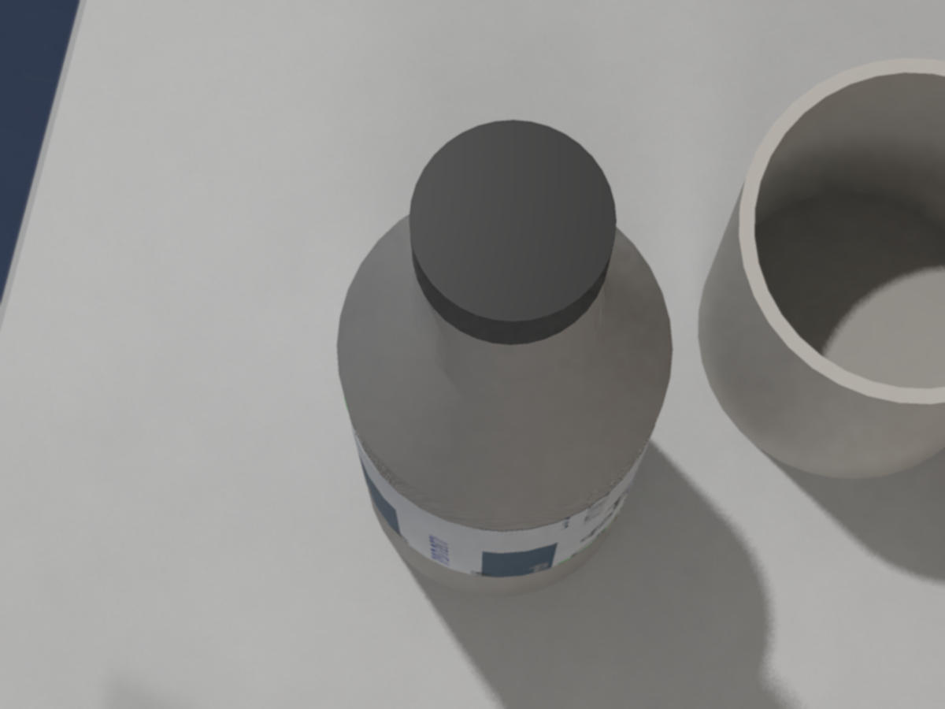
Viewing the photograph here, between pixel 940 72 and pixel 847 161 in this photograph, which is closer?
pixel 940 72

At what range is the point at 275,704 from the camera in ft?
1.981

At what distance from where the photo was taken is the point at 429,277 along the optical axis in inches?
15.20

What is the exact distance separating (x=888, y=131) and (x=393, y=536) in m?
0.138

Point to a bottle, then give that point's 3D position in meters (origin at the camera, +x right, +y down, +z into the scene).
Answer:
(503, 362), at (0.005, 0.001, 0.416)

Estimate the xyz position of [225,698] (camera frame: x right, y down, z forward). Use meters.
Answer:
(-0.056, 0.077, 0.604)

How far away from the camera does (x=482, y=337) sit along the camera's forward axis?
0.399m

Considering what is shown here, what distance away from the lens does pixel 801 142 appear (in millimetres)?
560

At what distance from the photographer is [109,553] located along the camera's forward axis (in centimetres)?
61.0

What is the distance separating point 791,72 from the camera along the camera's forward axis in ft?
2.076

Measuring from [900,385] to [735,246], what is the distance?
98 mm

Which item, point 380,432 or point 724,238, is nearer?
point 380,432

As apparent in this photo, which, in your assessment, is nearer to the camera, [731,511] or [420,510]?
[420,510]

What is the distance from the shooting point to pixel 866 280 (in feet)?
2.030

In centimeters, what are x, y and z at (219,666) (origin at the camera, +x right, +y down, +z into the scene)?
(-5.7, 7.0, 60.5)

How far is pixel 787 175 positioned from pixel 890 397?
0.083m

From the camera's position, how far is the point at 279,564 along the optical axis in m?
0.610

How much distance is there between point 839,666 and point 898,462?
0.049 m
